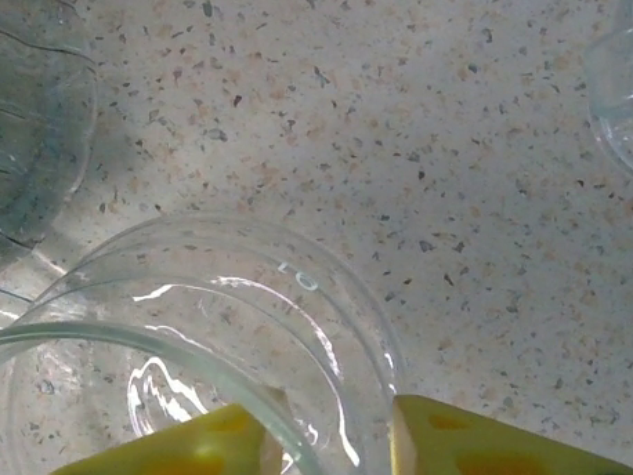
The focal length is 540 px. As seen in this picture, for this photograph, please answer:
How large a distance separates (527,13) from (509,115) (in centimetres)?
3.1

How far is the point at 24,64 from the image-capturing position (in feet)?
0.532

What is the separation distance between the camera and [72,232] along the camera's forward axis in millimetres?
168

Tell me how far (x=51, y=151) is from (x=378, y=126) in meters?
0.100

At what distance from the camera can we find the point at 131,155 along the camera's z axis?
0.544 feet

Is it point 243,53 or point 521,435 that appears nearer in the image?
point 521,435

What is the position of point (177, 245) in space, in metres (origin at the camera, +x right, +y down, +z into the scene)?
(-0.042, 0.002, 0.166)

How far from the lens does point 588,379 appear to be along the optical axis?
0.523 ft

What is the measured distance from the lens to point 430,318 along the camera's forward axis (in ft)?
0.531

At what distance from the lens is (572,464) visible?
66 mm

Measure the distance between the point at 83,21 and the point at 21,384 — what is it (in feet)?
0.376

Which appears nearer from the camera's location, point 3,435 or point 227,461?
point 227,461

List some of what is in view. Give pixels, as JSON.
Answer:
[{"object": "clear glass cup", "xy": [161, 340]}]

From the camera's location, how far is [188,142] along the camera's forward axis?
16.5 cm

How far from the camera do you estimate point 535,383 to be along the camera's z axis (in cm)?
16.0

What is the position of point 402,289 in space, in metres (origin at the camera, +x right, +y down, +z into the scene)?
(0.026, 0.015, 0.162)

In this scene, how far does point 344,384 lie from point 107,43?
0.127 meters
